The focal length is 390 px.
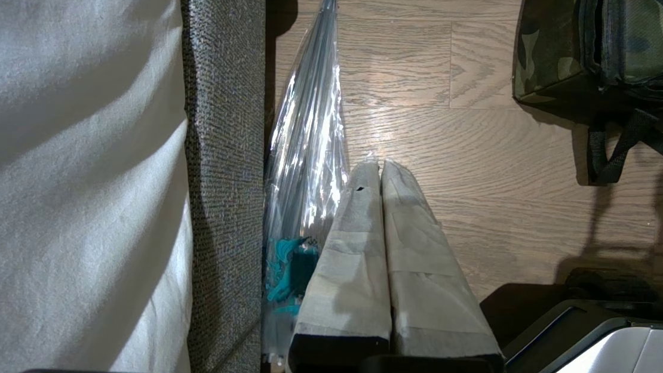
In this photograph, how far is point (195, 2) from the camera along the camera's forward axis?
0.280 meters

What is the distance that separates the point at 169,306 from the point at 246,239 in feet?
0.559

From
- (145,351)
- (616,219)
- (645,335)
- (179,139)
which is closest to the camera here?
(145,351)

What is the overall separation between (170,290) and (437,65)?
0.503m

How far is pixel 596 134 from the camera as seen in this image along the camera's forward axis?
1.750 ft

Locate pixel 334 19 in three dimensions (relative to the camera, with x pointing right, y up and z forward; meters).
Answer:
(0.004, 0.248, 0.583)

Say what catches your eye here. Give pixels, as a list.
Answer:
- long clear plastic bag (309, 126)

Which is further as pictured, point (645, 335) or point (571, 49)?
point (571, 49)

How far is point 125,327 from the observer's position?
0.641ft

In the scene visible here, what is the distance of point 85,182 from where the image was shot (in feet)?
0.558

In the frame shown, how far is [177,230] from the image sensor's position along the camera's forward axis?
0.248 m

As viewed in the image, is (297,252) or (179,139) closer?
(179,139)

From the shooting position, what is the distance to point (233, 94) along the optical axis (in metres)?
0.354

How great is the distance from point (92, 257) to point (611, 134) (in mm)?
637

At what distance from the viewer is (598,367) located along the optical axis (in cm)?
32.4

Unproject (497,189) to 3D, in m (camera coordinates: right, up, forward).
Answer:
(0.252, -0.005, 0.584)

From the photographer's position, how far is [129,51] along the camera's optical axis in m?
0.197

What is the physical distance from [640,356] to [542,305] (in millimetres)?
279
